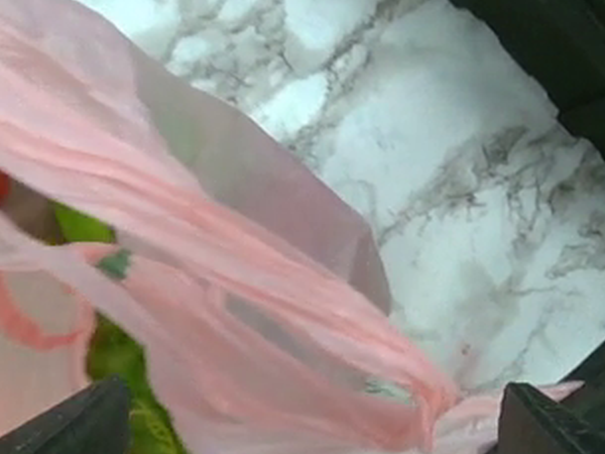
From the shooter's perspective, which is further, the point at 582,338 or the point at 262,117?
the point at 582,338

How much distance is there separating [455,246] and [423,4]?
0.508 ft

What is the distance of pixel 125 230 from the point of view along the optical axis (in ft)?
0.529

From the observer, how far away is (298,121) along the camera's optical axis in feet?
1.531

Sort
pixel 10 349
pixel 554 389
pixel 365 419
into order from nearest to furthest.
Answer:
1. pixel 365 419
2. pixel 554 389
3. pixel 10 349

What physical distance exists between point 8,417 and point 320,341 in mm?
166

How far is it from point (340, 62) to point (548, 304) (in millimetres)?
211

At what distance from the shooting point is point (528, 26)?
0.469 metres

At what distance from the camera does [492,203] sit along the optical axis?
1.664ft

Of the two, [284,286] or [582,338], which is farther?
[582,338]

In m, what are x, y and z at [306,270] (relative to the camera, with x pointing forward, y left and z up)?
(0.169, -0.001, -0.010)

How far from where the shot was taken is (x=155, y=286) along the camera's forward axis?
0.220 meters

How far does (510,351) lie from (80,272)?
35.7 centimetres

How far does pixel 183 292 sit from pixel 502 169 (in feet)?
1.124

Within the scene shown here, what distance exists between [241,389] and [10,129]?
0.297 feet

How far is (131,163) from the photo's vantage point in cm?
16.3

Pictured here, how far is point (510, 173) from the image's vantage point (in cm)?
51.5

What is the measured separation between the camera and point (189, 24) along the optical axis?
45.0 cm

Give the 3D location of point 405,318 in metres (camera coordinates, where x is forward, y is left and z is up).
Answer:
(0.476, -0.064, -0.057)

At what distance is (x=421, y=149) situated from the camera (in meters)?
0.493

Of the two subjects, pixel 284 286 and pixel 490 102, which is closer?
pixel 284 286

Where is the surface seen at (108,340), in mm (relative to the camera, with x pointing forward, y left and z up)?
(281, 70, -41)

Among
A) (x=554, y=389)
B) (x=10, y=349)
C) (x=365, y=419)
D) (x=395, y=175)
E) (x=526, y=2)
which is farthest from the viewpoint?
(x=395, y=175)
